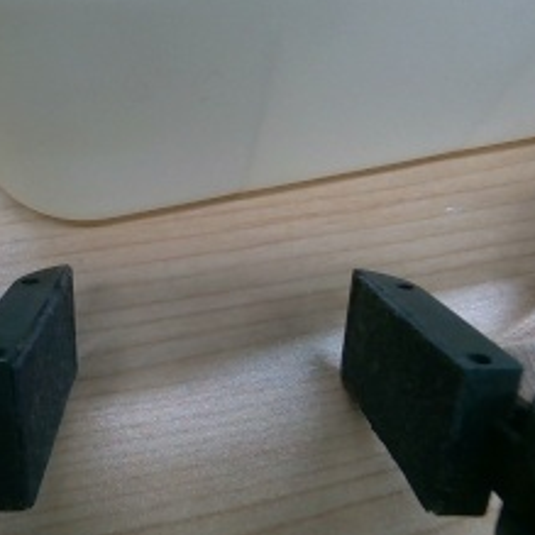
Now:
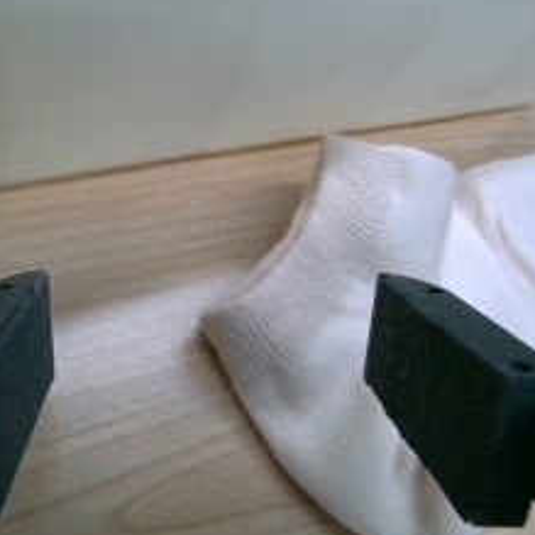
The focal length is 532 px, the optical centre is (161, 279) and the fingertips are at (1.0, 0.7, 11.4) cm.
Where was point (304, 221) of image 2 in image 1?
out of view
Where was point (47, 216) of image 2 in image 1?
[285, 226]
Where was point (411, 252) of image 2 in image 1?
out of view
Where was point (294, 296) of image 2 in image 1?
out of view
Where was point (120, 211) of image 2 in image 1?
[365, 220]
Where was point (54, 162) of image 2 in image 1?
[299, 167]
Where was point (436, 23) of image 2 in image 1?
out of view
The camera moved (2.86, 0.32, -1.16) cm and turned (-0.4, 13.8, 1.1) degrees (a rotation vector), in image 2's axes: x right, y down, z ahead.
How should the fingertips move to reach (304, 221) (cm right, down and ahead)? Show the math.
Match in image 1: out of view, so can't triangulate
Depth by eye ≈ 13.1 cm
Right of the camera = (x − centre x) × depth ÷ focal length = (304 − 161) × 13.1 ÷ 532 = 3.5 cm
Down from the camera = (y − centre y) × depth ÷ focal length = (221 − 279) × 13.1 ÷ 532 = -1.4 cm
From the fingertips = (right, down, depth) − fingertips = (3.5, -1.4, 13.1) − (1.0, 0.7, 11.4) = (2.5, -2.1, 1.7) cm
Would closing now pinch that exact spot? no
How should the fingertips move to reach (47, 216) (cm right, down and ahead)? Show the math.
Match in image 1: (285, 226)
Lens distortion: small
With the camera's turn undone = (285, 226) rotated by (0.4, -13.8, -1.1) degrees = (154, 223)
Shift in x = 154 − 47 = 107 px
Pixels from centre = 154 − 161 = -7 px
Depth = (focal length × move right − pixels from centre × move ahead) ÷ shift = (532 × 2.86 − (-7) × (-1.16)) ÷ 107 = (1521.52 − 8.12) ÷ 107 = 1513.4 ÷ 107 = 14.1 cm
Right of the camera = (x − centre x) × depth ÷ focal length = (47 − 161) × 14.1 ÷ 532 = -3.0 cm
Down from the camera = (y − centre y) × depth ÷ focal length = (216 − 279) × 14.1 ÷ 532 = -1.7 cm
From the fingertips = (right, down, depth) − fingertips = (-3.0, -1.7, 14.1) − (1.0, 0.7, 11.4) = (-4.0, -2.4, 2.7) cm
Would closing now pinch that exact spot? no
